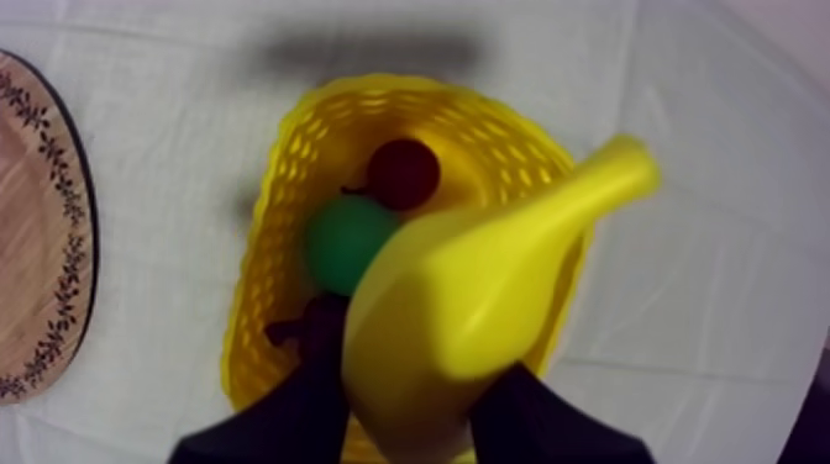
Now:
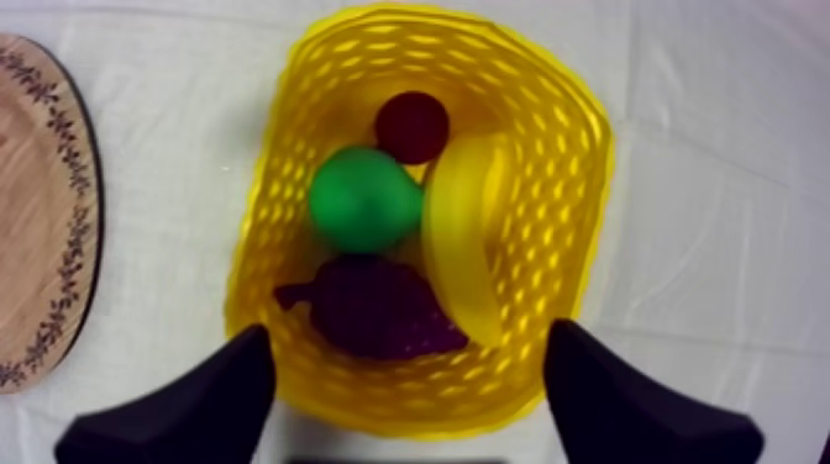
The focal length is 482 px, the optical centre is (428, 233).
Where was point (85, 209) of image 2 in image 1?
[80, 237]
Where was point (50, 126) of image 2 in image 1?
[41, 151]
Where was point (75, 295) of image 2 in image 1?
[73, 318]
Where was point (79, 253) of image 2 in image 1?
[75, 279]
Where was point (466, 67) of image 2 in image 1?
[456, 121]
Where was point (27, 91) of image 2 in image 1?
[17, 113]
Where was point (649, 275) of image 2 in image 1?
[619, 310]
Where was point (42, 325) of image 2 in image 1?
[40, 343]
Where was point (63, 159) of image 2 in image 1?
[56, 186]
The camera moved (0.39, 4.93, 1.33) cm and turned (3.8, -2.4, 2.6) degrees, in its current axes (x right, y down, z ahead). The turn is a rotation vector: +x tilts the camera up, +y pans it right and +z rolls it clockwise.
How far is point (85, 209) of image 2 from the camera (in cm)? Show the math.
Match in image 1: (80, 237)
Lens distortion: too large to triangulate
Depth by eye ~ 27.2 cm
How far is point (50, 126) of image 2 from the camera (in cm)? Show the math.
Match in image 1: (41, 151)
Lens distortion: too large to triangulate
Depth by eye ~ 26.4 cm
